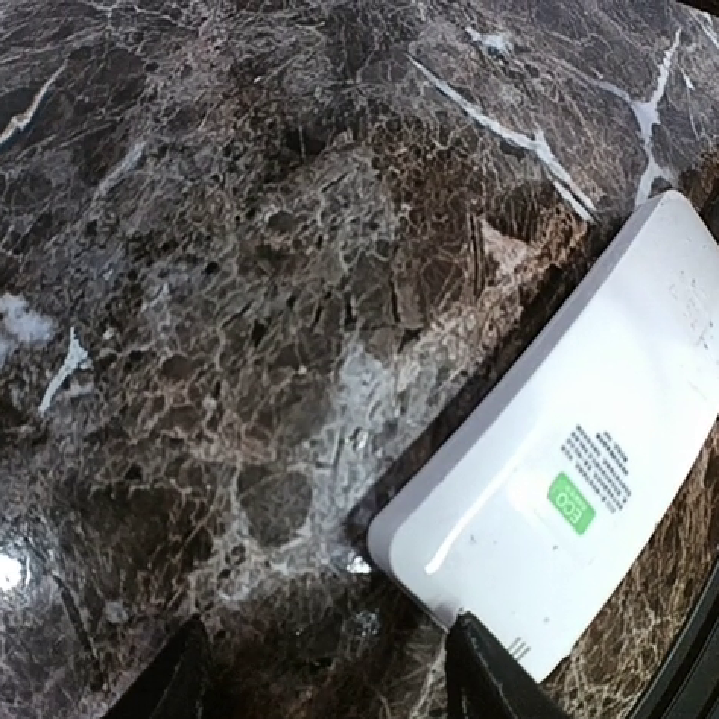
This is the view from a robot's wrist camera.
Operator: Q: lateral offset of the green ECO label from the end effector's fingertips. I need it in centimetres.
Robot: Right: 5.0 cm
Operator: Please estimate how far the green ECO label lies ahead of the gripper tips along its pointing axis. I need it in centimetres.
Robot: About 1.7 cm
